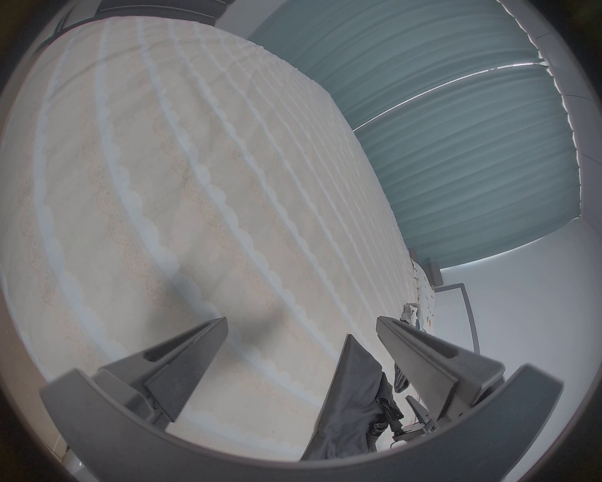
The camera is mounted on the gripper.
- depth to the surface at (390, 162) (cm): 124.8
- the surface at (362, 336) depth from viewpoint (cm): 30.5
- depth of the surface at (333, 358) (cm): 22.1
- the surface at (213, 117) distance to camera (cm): 17.2
